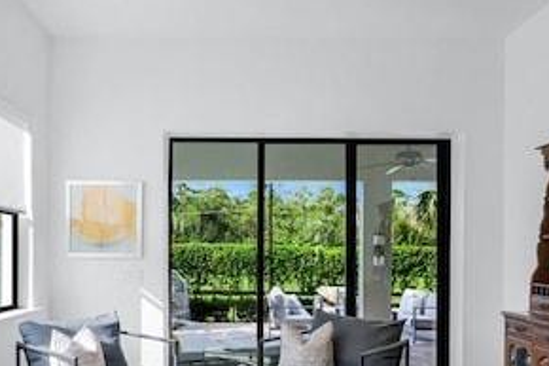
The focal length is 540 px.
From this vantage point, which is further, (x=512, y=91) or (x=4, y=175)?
(x=512, y=91)

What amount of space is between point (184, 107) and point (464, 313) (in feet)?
9.84

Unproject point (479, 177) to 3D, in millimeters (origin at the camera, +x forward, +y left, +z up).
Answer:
(4856, -1747, 18)

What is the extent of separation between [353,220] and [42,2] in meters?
3.03

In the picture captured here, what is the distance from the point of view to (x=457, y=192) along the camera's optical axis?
4.89 m

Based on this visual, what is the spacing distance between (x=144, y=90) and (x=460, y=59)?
272 centimetres

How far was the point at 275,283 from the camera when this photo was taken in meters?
4.80

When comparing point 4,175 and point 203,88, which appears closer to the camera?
point 4,175

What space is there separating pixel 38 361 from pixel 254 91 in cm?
279

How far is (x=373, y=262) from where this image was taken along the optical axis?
192 inches

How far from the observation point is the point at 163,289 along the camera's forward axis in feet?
14.8

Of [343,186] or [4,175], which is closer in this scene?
[4,175]

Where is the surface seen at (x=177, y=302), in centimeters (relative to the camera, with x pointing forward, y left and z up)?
(470, 88, -108)

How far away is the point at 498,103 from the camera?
195 inches

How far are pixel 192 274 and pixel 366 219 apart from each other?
1640mm

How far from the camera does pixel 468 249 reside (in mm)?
4771

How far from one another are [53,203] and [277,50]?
2314 millimetres

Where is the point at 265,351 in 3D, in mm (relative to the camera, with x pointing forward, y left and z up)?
(4640, 83, -1499)

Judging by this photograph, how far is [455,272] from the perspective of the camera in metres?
4.80

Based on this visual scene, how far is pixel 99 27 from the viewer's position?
4532mm

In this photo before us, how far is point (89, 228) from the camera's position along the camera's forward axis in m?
4.50
